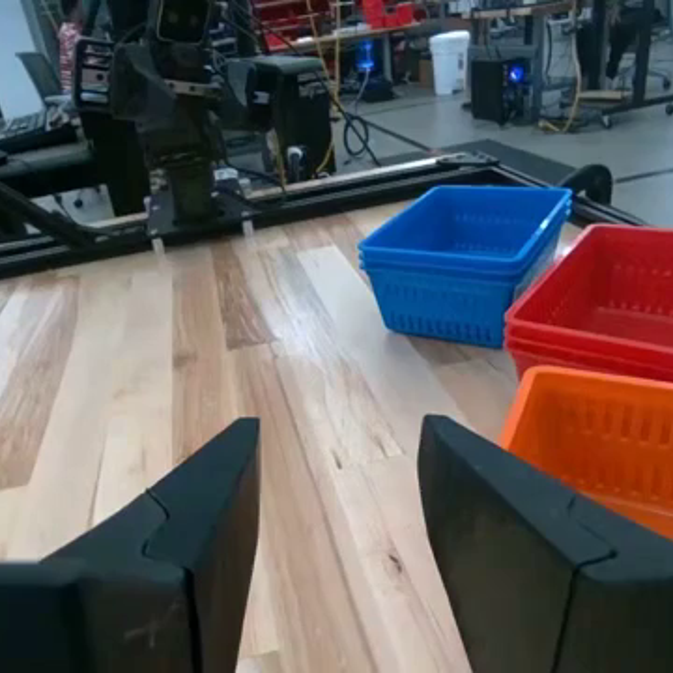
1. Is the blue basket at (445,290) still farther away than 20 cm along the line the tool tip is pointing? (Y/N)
Y
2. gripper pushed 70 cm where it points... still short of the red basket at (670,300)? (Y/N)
N
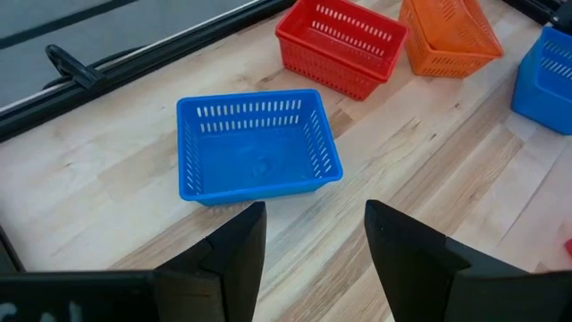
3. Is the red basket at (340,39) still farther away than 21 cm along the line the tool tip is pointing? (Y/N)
Y
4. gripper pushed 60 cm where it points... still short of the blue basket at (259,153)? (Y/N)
N
